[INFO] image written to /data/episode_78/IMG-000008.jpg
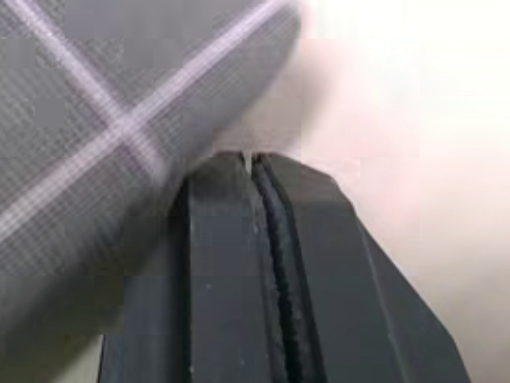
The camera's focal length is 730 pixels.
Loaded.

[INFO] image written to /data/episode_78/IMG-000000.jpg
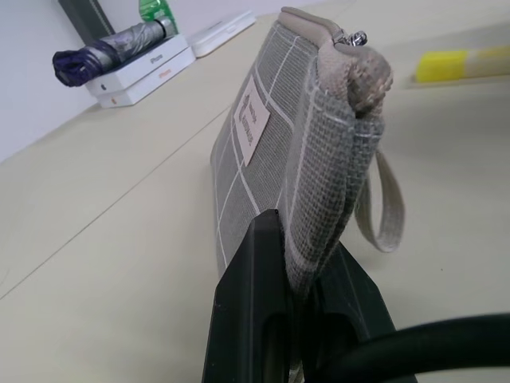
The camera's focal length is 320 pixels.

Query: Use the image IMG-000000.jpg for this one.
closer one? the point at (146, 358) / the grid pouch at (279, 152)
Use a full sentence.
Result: Of the point at (146, 358) and the grid pouch at (279, 152), the one in front from the camera's view is the grid pouch at (279, 152).
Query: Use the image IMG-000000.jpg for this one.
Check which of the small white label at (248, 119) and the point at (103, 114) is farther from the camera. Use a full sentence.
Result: For the small white label at (248, 119) versus the point at (103, 114), the deeper object is the point at (103, 114).
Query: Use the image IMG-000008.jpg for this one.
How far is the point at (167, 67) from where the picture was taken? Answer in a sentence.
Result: The distance from the camera to the point at (167, 67) comes out to 0.080 m.
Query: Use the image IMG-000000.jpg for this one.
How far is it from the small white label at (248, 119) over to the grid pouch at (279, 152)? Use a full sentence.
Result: Measured point to point, the small white label at (248, 119) and the grid pouch at (279, 152) are 0.038 m apart.
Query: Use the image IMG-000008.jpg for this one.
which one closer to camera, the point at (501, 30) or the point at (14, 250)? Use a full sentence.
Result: The point at (501, 30) and the point at (14, 250) differ in depth, and the closer of them is the point at (14, 250).
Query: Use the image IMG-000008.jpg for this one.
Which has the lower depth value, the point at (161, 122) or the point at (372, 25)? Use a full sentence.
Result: In the depth comparison of the point at (161, 122) and the point at (372, 25), the closer one is the point at (161, 122).
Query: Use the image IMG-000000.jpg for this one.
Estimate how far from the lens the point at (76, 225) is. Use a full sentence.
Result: Measured from the camera, the point at (76, 225) is 0.267 m away.
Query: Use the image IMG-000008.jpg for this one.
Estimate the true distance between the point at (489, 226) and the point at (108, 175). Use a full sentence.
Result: The point at (108, 175) lies at a distance from the point at (489, 226) of about 0.065 m.
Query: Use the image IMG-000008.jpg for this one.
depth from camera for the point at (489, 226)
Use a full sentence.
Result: In camera coordinates, the point at (489, 226) has a depth of 0.115 m.
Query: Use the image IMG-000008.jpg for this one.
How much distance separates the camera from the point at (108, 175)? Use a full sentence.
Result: The camera is separated from the point at (108, 175) by 0.075 m.
